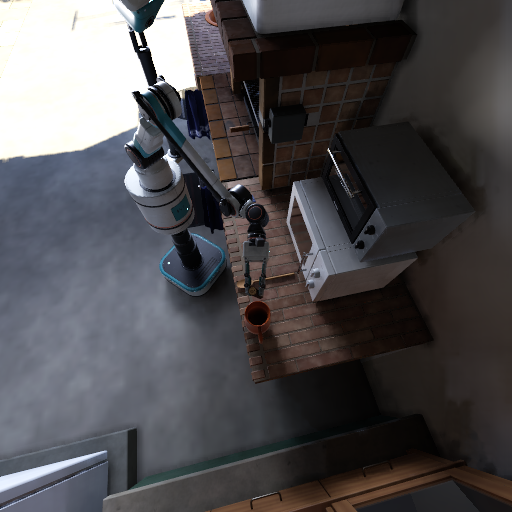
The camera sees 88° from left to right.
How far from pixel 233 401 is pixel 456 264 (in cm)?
164.7

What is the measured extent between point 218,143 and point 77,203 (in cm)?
188.0

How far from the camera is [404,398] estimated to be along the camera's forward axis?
1535mm

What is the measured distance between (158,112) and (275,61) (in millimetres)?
477

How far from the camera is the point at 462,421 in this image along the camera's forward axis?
1.126m

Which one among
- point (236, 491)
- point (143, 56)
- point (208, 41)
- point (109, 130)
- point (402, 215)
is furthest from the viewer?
point (109, 130)

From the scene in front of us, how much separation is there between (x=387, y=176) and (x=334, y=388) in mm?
1645

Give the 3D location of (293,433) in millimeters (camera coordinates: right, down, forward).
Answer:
(258, 1222, 1821)

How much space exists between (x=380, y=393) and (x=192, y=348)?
139.8cm

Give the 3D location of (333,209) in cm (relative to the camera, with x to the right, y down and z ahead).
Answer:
(33.1, -19.8, 112.9)

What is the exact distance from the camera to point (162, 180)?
4.227ft

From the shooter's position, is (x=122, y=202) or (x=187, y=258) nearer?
(x=187, y=258)

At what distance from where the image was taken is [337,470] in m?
1.283

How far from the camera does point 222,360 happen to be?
2.041 meters

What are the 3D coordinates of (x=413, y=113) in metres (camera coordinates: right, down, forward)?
(0.639, -0.578, 1.074)

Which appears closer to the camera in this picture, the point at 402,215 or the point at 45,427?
the point at 402,215

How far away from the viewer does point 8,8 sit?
488.0 centimetres

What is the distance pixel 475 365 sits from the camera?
1007 millimetres

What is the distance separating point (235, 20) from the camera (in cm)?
102.6

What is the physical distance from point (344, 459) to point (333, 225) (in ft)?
3.786

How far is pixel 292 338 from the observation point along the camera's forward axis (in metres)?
1.200

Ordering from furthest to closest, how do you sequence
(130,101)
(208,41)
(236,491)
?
1. (130,101)
2. (208,41)
3. (236,491)

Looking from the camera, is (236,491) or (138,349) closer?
(236,491)
